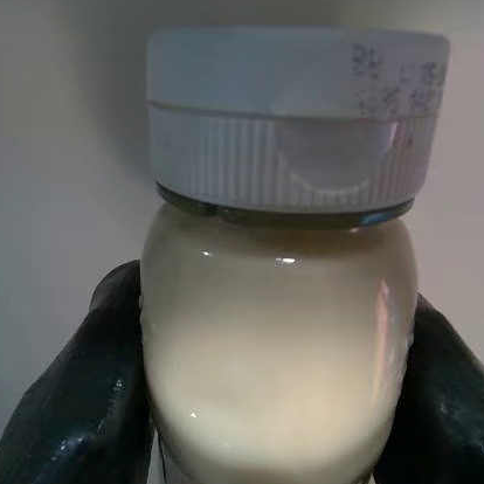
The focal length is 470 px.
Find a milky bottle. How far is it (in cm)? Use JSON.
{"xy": [279, 424], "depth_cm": 5.7}
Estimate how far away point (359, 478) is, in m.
0.06
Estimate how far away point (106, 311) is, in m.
0.07
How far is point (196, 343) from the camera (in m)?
0.06
